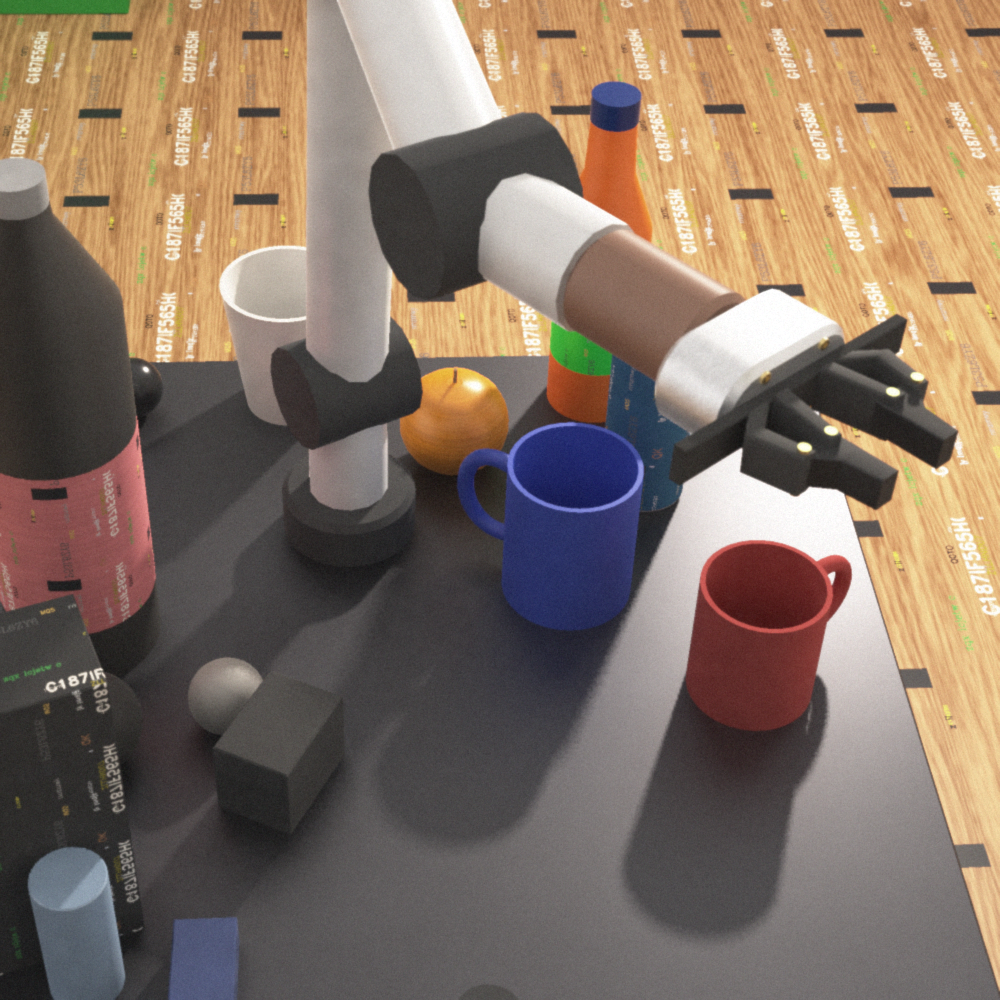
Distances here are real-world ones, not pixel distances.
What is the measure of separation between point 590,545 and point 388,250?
329 millimetres

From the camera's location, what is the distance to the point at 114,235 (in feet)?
8.199

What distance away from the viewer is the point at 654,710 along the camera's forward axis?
3.559 ft

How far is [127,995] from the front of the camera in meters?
0.934

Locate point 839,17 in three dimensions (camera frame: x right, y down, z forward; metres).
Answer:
(0.537, -0.764, 3.016)

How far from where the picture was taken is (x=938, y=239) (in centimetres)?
256.0

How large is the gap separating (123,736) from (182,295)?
1463 millimetres

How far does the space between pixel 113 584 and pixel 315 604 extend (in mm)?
139

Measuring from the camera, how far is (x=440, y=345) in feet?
7.706

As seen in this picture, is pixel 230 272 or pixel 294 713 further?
pixel 230 272

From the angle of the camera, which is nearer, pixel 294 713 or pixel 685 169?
pixel 294 713

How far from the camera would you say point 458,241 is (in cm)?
75.6

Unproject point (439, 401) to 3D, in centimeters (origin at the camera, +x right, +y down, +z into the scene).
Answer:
(-3.8, -6.1, 118.8)

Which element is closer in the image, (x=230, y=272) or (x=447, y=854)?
(x=447, y=854)

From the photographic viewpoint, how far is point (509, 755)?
1056mm

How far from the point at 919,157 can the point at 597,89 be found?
1.677 m

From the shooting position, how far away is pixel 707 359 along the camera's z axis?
2.252ft

